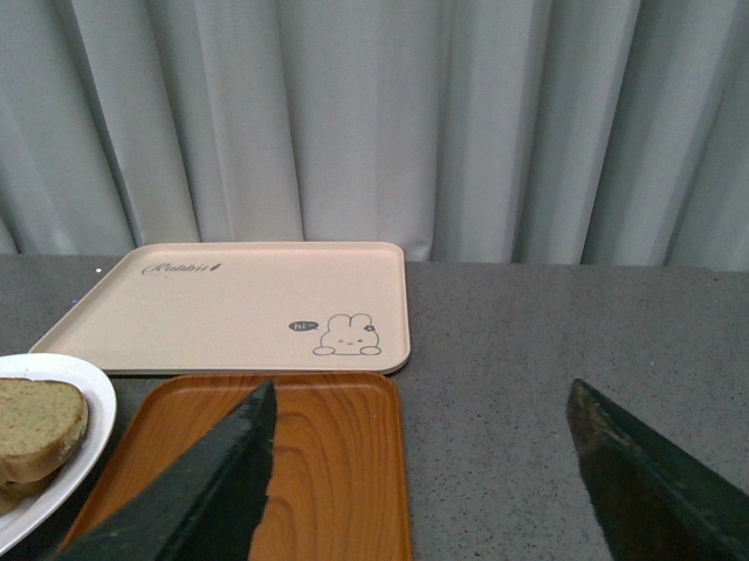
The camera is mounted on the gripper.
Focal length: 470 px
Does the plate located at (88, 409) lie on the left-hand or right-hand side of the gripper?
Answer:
left
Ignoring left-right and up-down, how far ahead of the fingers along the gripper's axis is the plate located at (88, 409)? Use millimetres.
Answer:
about 199 millimetres
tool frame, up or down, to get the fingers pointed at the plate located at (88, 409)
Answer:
down
